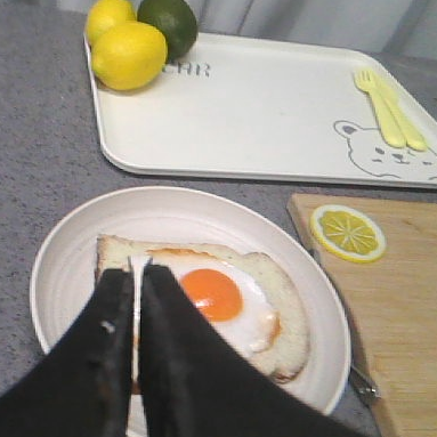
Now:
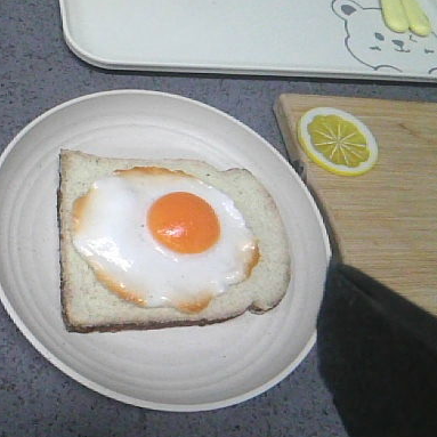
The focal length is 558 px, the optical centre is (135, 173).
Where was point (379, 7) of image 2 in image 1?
[377, 128]
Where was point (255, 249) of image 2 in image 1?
[276, 321]
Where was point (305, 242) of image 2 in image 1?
[323, 318]
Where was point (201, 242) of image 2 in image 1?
[226, 312]
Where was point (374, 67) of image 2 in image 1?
[377, 175]
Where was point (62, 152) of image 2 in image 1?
[99, 236]
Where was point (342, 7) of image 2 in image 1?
[344, 128]
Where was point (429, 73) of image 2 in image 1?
[429, 180]
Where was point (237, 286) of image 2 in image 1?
[261, 354]
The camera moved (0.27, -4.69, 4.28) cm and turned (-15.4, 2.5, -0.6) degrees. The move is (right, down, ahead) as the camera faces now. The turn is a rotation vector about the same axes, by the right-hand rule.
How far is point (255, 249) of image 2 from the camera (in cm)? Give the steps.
Match in image 1: (276, 321)
Lens distortion: small
With the camera's turn undone = (276, 321) rotated by (15.4, -2.5, 0.6) degrees = (245, 168)
Parallax in y = 168 - 249 = -81 px
Pixels from centre = 168 - 173 = -5 px
Depth = (focal length * move down - pixels from centre * move ahead) / parallax = (558 * (-4.69) - (-5) * 4.28) / (-81) = (-2617.02 - (-21.4)) / (-81) = -2595.62 / (-81) = 32.0 cm
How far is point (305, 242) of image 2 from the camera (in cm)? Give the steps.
Match in image 1: (323, 318)
Lens distortion: small
With the camera's turn undone = (323, 318) rotated by (15.4, -2.5, 0.6) degrees = (290, 166)
Parallax in y = 166 - 242 = -76 px
Pixels from centre = 166 - 173 = -7 px
Depth = (focal length * move down - pixels from centre * move ahead) / parallax = (558 * (-4.69) - (-7) * 4.28) / (-76) = (-2617.02 - (-29.96)) / (-76) = -2587.06 / (-76) = 34.0 cm
